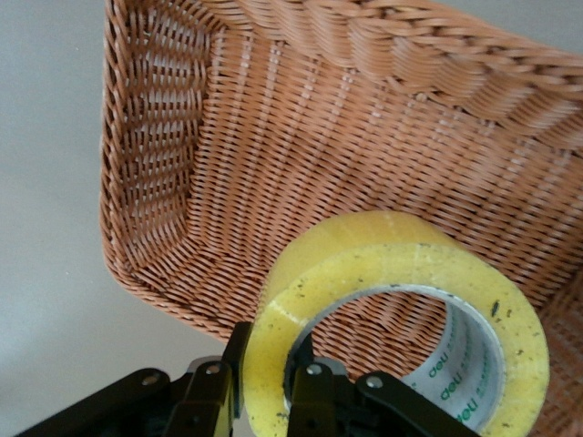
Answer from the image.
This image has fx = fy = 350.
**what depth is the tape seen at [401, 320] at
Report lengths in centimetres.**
Close to 28.0 centimetres.

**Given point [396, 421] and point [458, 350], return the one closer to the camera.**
Going with point [396, 421].

